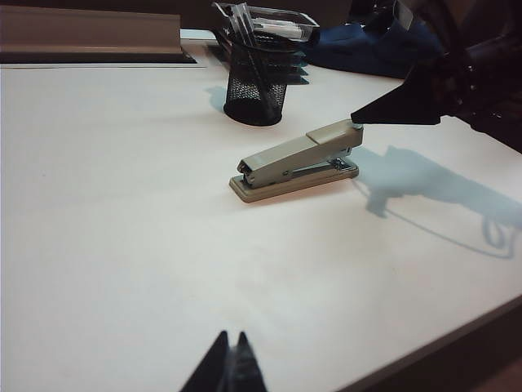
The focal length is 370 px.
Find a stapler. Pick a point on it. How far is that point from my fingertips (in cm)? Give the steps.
Where the fingertips would meet: at (231, 345), depth ≈ 9.5 cm
Stapler: at (312, 159), depth ≈ 38.1 cm
Ahead = object depth − fingertip depth = 38.1 − 9.5 = 28.6 cm
Right of the fingertips ≈ 5.6 cm
Down from the fingertips ≈ -7.6 cm
Total distance = √(ahead² + right² + down²) = √(28.6² + 5.6² + (-7.6)²) = 30.1 cm
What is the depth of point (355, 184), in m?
0.417
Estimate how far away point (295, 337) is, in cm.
25.1
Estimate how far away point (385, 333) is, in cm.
26.6
